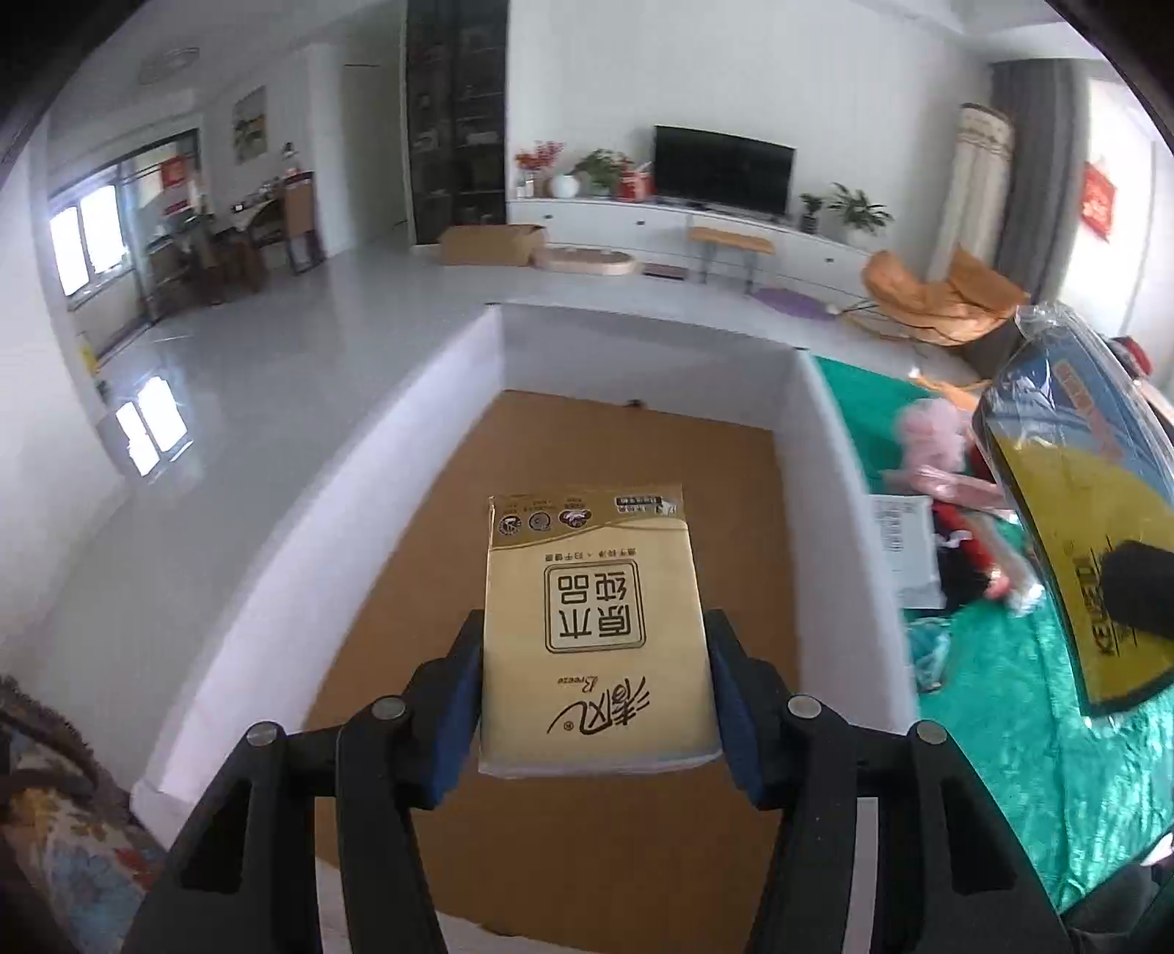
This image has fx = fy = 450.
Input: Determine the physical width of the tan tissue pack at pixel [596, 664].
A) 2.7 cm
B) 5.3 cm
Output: B)
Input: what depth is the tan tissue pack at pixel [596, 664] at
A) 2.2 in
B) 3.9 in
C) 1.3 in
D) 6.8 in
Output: B)
